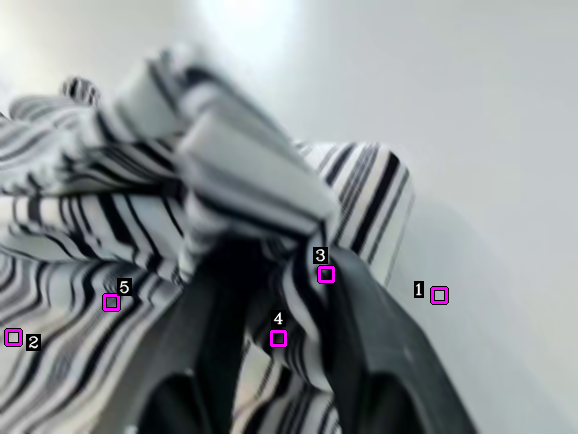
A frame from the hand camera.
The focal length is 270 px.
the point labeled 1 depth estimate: 9.6 cm
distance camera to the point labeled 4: 8.3 cm
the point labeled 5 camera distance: 12.3 cm
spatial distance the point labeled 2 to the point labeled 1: 18.6 cm
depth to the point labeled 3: 7.0 cm
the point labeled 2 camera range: 12.6 cm
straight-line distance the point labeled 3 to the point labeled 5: 10.6 cm
